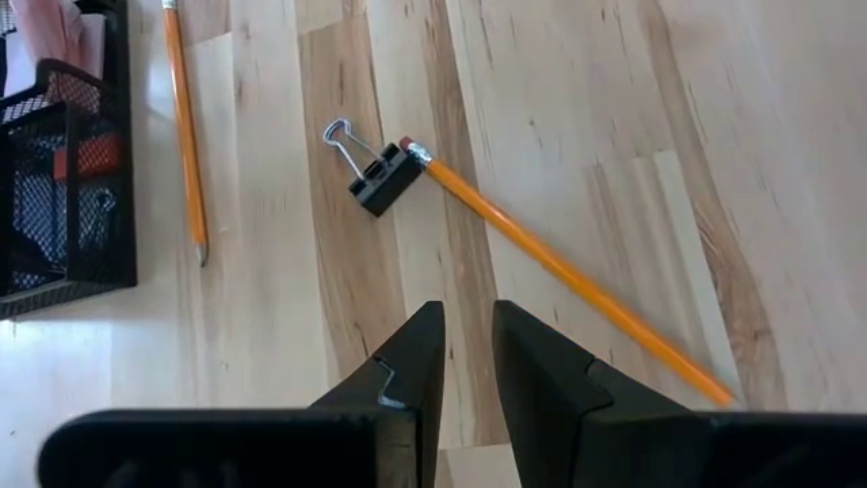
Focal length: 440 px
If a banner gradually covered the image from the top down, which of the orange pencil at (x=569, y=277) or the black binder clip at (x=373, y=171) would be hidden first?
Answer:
the black binder clip
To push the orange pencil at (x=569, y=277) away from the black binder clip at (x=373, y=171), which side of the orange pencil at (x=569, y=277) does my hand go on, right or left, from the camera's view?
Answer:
left
